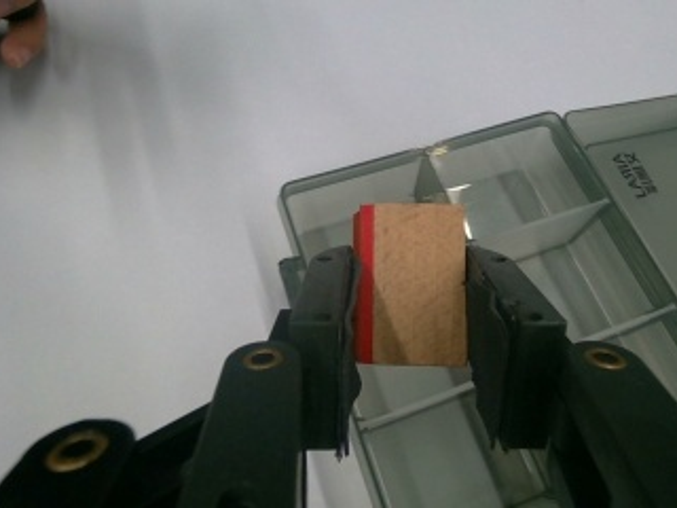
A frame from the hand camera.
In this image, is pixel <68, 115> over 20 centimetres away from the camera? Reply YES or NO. YES.
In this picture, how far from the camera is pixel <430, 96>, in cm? ~25.7 centimetres.
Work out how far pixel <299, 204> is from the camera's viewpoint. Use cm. ~19.8 centimetres.
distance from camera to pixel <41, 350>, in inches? ~8.2 inches.
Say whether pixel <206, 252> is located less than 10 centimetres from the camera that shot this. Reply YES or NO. NO.
